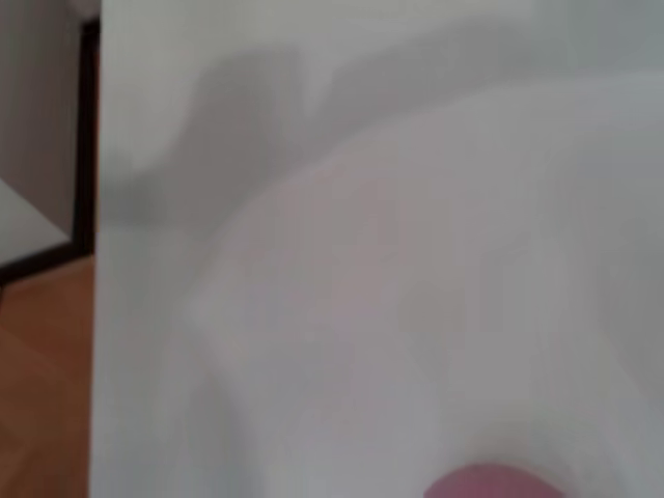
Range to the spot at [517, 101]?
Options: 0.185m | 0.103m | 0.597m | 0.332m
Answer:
0.332m
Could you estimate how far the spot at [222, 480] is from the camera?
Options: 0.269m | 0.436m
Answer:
0.269m
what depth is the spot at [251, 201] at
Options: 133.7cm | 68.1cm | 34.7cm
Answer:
34.7cm
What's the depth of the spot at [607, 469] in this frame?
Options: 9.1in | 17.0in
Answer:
9.1in
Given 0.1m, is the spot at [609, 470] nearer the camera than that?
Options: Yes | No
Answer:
No
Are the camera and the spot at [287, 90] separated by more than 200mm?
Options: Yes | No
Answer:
Yes
